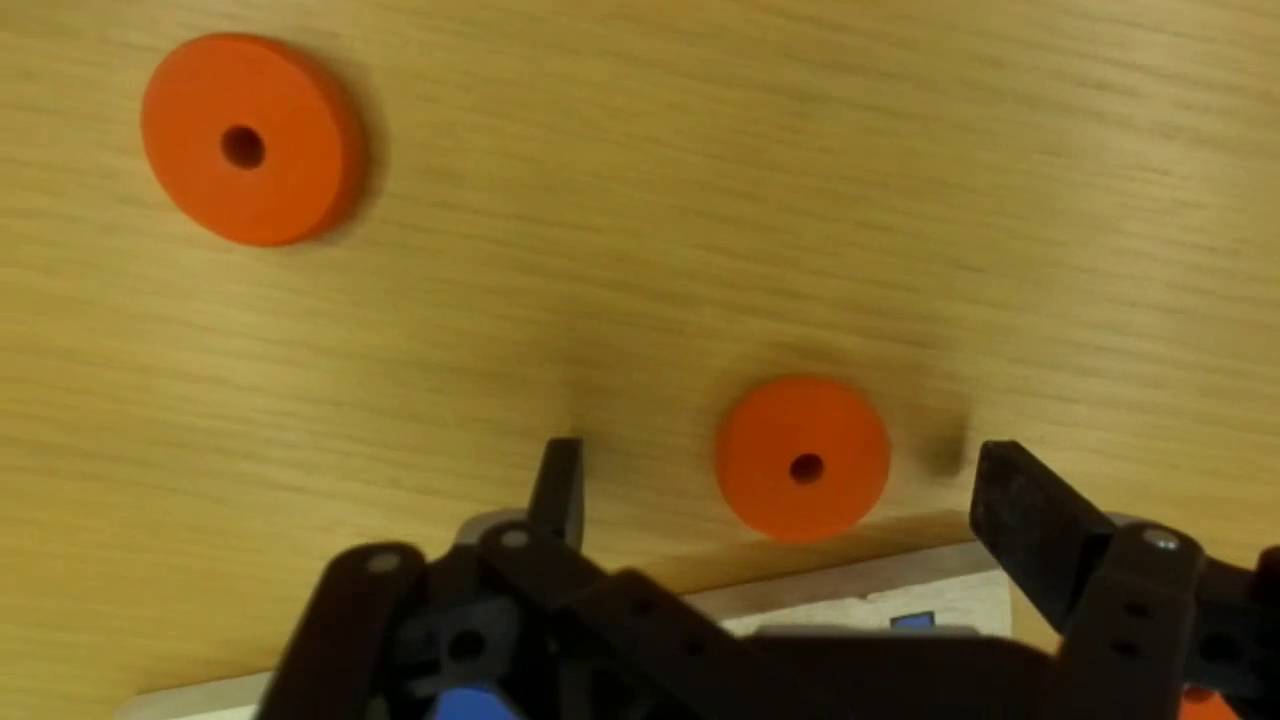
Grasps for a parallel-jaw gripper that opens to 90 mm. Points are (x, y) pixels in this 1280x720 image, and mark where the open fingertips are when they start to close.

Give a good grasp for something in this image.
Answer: [[675, 504], [927, 396]]

